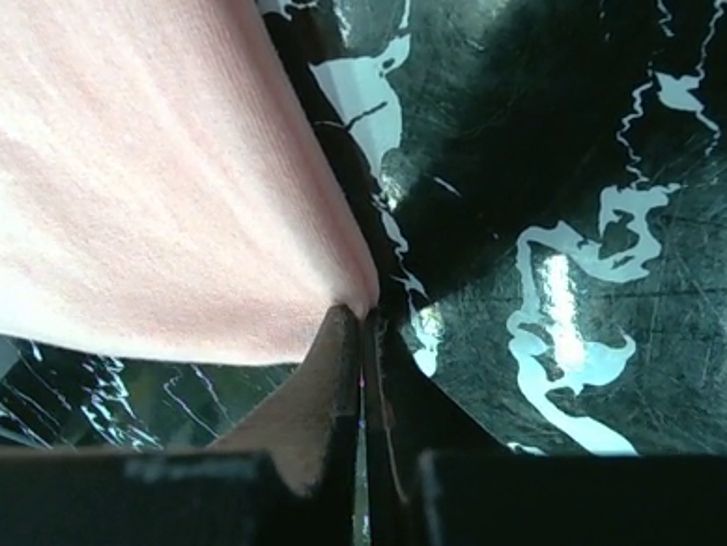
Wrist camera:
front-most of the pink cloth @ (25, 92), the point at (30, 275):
pink cloth @ (25, 92)
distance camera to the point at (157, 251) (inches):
6
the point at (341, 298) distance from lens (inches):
6
